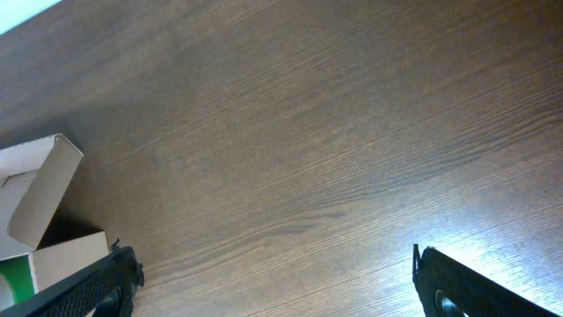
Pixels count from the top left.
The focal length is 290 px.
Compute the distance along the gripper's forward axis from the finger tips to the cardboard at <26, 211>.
0.163 m
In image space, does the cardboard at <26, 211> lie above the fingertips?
yes
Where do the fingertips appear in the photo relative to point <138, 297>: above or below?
above
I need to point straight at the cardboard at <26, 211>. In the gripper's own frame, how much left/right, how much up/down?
0.255 m left, 0.097 m down
